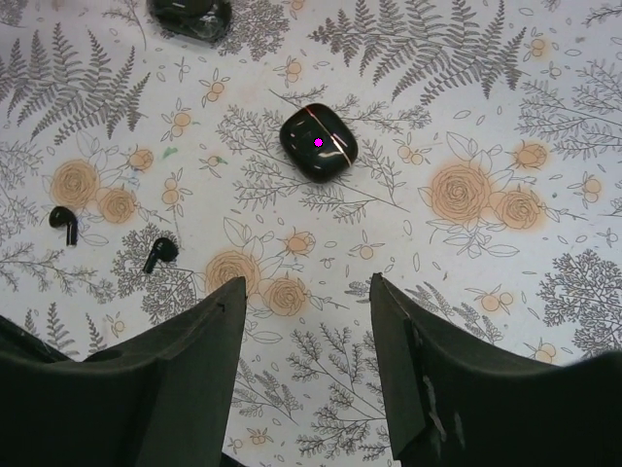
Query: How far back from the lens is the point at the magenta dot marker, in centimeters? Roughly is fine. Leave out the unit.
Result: 26
